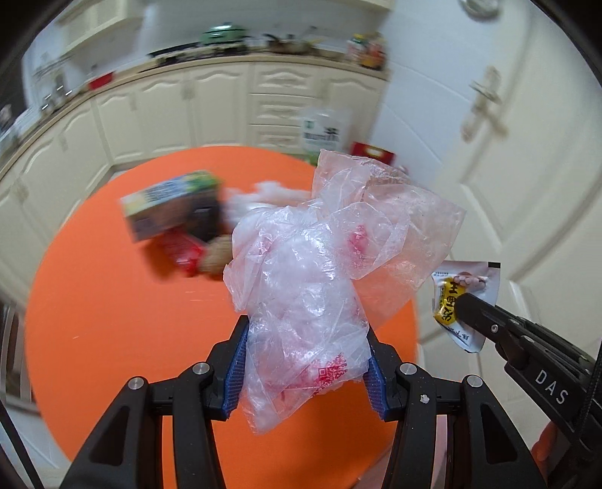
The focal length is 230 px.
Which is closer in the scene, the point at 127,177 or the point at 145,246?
the point at 145,246

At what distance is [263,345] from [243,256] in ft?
0.157

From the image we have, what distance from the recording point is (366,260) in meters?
0.108

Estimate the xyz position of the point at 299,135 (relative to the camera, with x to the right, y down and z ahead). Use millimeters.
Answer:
(-10, -728, 1448)

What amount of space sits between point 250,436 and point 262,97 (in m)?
1.522

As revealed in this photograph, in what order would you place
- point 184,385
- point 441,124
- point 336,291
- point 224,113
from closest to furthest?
point 184,385
point 336,291
point 441,124
point 224,113

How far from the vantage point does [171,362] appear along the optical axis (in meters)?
0.173

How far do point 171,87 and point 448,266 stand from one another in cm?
162.3

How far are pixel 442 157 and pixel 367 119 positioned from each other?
78.6cm

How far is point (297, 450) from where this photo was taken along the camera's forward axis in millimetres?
139

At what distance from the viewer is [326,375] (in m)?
0.082

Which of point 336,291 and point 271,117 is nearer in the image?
point 336,291

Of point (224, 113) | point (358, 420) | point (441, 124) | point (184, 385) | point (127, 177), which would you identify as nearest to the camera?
point (184, 385)

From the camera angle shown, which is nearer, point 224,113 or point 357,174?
point 357,174

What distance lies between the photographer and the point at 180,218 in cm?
24.4

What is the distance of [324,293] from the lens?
0.324ft

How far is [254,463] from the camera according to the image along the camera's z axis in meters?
0.126

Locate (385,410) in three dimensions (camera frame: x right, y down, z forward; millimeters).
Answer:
(27, 52, 57)

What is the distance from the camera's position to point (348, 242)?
0.112 meters

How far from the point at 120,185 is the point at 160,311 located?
28.2cm

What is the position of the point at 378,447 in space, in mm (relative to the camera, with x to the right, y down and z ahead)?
(71, 180, 143)

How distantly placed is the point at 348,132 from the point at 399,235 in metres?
1.539

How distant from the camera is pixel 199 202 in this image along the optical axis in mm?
255
